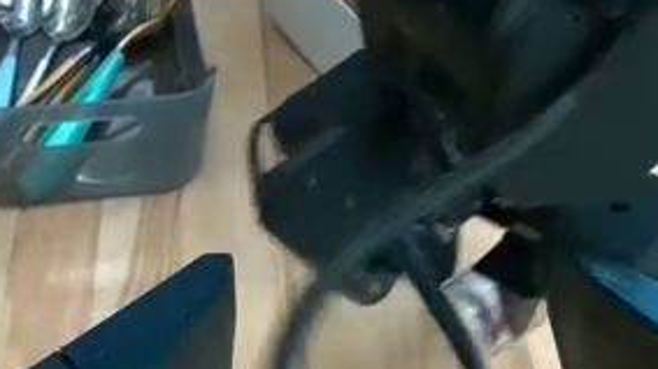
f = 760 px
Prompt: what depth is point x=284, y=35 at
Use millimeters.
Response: The camera is 532 millimeters from point x=284, y=35.

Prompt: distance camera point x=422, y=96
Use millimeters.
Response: That's 247 millimeters.

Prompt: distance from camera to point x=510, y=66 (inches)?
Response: Depth: 6.7 inches.

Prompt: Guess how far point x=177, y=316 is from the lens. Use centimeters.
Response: 8.5 centimeters.

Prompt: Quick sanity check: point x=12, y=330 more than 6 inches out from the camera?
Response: Yes.

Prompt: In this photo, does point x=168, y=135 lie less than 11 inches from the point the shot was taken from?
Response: No.

